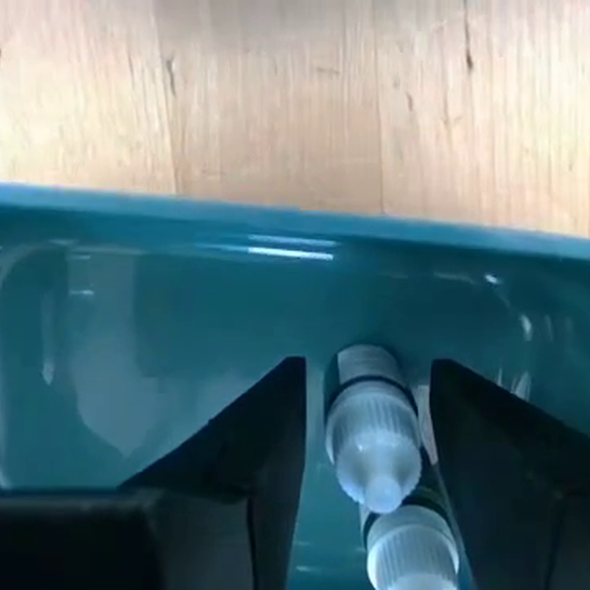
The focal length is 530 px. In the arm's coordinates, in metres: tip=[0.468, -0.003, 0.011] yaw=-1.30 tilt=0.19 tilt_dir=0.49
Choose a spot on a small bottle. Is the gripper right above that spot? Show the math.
Small bottle: at (371, 415)
Going straight down, the gripper lands at: (375, 382)
Error right in the image ≈ -0.001 m
Error up in the image ≈ -0.001 m
Image right, in the arm's axes = (cos(yaw), sin(yaw)) = (cos(-1.30), sin(-1.30)) = (0.267, -0.964)
Image up, in the arm's axes = (-sin(yaw), cos(yaw)) = (0.964, 0.267)
Move = error right · image right + error up · image up = -0.001 · (0.267, -0.964) + (-0.001) · (0.964, 0.267) = (-0.001, 0.001) m
Goal = tip + move = (0.468, -0.003) + (-0.001, 0.001) = (0.467, -0.002) m
Distance to move = √((-0.001)² + 0.001²) = 0.001 m
Lined up (within 0.02 m)? 0.001 < 0.02, so yes
